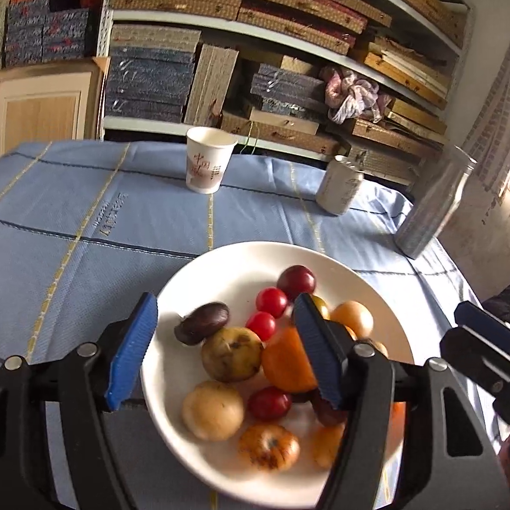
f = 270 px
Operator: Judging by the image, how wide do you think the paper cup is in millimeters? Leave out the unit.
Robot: 63
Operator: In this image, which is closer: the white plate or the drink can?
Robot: white plate
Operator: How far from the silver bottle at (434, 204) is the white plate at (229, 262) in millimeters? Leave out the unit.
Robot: 357
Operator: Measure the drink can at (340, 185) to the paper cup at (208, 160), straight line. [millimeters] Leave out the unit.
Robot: 215
